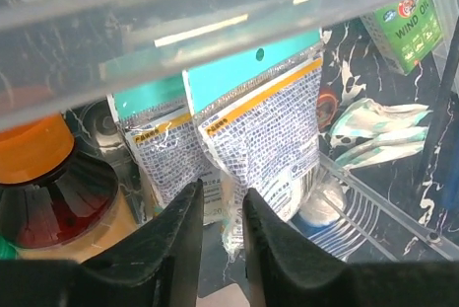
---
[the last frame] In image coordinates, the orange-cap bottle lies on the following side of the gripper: left.
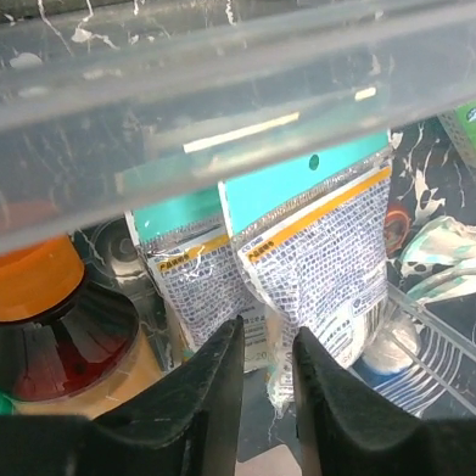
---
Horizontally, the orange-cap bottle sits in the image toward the left.
